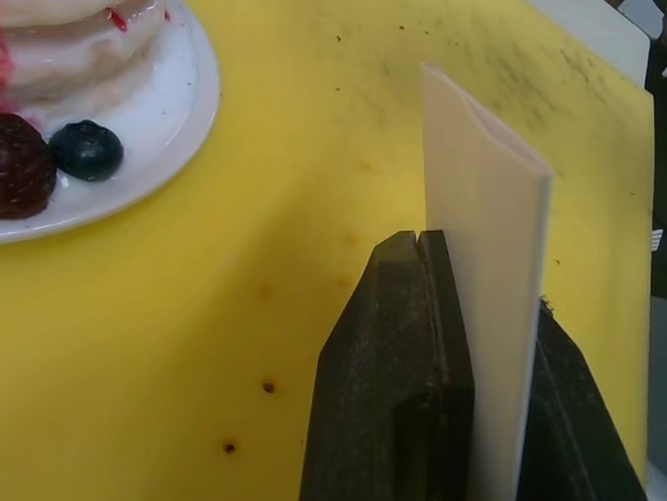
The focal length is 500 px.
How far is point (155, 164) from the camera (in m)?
0.120
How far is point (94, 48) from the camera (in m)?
0.104
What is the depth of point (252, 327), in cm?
11.8
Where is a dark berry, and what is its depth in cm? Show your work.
Location: (88, 151)
Edge pixels: (73, 176), (98, 126)
Apparent size = √((98 − 73)² + (176 − 126)²) = 56 px
Physical size ≈ 1.2 cm
Depth = focal length × physical size ÷ apparent size = 500 × 1.2 ÷ 56 = 10.7 cm
